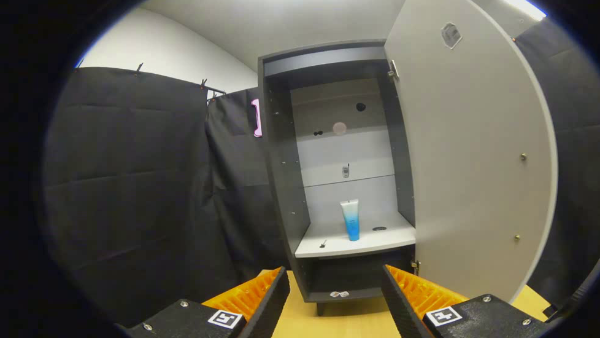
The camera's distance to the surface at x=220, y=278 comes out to 937 millimetres.
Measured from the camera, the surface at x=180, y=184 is 934 millimetres away.
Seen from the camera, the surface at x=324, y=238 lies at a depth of 566 millimetres.
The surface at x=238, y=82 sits 2106 millimetres from the camera.
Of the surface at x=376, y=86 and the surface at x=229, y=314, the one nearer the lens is the surface at x=229, y=314.
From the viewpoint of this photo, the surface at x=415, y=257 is 414 millimetres away.
